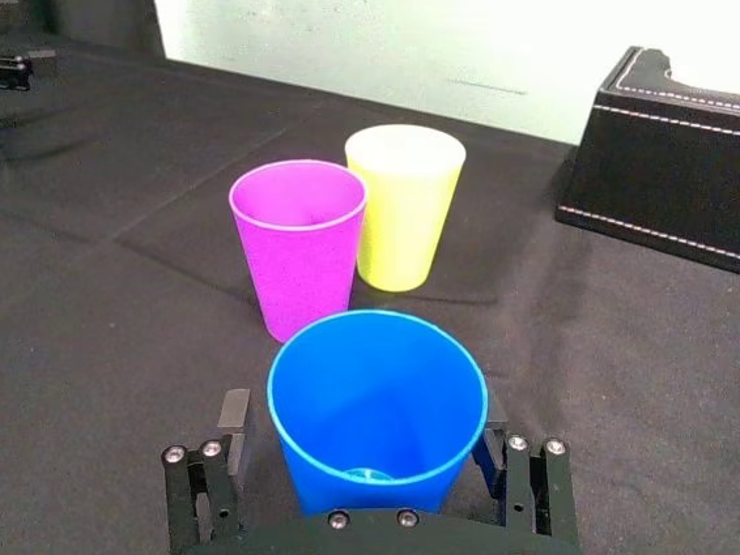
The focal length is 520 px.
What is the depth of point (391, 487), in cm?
13.6
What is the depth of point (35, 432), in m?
0.23
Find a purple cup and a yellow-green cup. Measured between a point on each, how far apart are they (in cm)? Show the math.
Purple cup: pixel (297, 209), depth: about 27.5 cm
Yellow-green cup: pixel (395, 253), depth: about 28.6 cm
Difference in the image plane: about 5.8 cm
Depth difference = 28.6 - 27.5 = 1.1 cm
Distance = sqrt(difference in the image plane^2 + depth difference^2) = sqrt(5.8^2 + 1.1^2) = 5.9 cm
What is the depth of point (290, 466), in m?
0.16
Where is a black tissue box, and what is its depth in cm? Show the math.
Position in the image: (654, 182)
Edges: (646, 245), (692, 88)
Size in the image = sqrt((692 - 646)^2 + (245 - 88)^2) = 164 px
True size: about 9.9 cm
Depth = focal length * true size / size in the image = 520 * 9.9 / 164 = 31.4 cm
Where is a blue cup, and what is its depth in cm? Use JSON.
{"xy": [378, 397], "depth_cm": 19.4}
